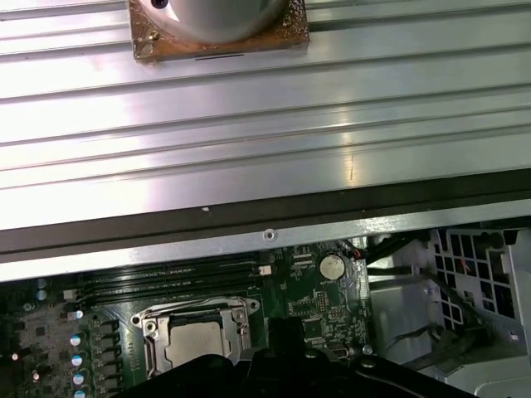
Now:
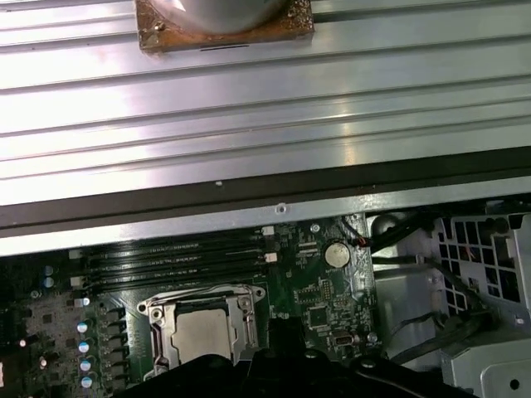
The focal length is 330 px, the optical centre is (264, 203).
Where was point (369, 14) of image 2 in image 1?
[365, 23]
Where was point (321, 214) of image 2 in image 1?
[310, 239]
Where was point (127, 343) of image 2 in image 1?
[121, 356]
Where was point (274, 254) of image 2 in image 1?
[268, 267]
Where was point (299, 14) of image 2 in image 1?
[295, 23]
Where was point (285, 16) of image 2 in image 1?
[280, 25]
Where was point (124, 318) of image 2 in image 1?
[117, 331]
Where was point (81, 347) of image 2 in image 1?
[74, 361]
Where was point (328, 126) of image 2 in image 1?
[324, 136]
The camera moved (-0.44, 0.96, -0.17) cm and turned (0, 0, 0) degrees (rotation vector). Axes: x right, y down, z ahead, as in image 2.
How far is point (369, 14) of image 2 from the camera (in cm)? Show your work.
Match in image 1: (365, 23)
Lens distortion: small
Without the rotation = (365, 23) rotated by (0, 0, 0) degrees = (365, 23)
Parallax in y = 23 - 14 = 9 px, too small to triangulate
Depth: about 31.1 cm
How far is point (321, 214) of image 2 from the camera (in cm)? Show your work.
Match in image 1: (310, 239)
Lens distortion: small
Without the rotation = (310, 239) rotated by (0, 0, 0) degrees = (310, 239)
Parallax in y = 239 - 214 = 25 px
Pixels from centre = 239 - 203 = 36 px
Depth = (focal length * move down - pixels from centre * move ahead) / parallax = (330 * 0.96 - 36 * (-0.17)) / 25 = (316.8 - (-6.12)) / 25 = 322.92 / 25 = 12.9 cm
